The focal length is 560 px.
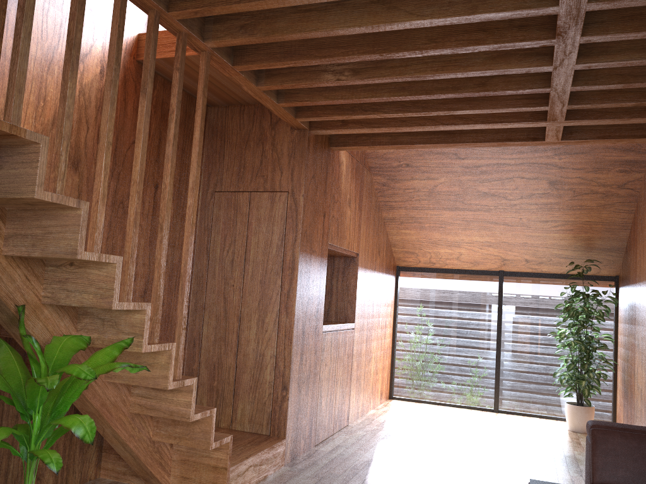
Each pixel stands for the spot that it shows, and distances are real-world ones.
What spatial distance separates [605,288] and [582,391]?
47.5 inches

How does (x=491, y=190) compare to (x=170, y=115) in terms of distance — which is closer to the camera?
(x=170, y=115)

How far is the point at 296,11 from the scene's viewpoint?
2.50 meters

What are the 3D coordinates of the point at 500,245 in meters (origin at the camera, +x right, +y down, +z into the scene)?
(1.78, 0.00, 5.92)

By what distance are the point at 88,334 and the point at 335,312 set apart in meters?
3.01

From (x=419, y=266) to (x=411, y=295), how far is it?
36 cm

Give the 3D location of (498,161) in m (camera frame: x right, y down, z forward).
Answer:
(1.48, -0.75, 4.98)

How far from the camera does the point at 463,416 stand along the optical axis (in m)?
5.77

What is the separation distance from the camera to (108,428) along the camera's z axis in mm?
2680

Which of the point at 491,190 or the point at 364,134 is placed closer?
the point at 364,134

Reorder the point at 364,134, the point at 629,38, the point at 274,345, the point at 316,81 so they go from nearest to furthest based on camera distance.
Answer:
1. the point at 629,38
2. the point at 316,81
3. the point at 274,345
4. the point at 364,134

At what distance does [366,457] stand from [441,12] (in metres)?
3.05

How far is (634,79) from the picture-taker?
2785 mm

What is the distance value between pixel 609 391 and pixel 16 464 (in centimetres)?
541

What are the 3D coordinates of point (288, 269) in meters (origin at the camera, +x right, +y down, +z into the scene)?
(-0.30, 0.17, 3.85)

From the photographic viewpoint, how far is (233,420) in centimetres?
386

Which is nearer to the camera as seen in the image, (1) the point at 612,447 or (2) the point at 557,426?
(1) the point at 612,447

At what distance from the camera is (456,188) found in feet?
17.6

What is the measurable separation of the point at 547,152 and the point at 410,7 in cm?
288

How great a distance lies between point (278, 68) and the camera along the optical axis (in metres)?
3.14

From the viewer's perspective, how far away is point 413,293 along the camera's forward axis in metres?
6.59

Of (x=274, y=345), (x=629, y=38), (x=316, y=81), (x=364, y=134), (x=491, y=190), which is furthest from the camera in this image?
(x=491, y=190)

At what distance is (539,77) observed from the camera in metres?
2.94
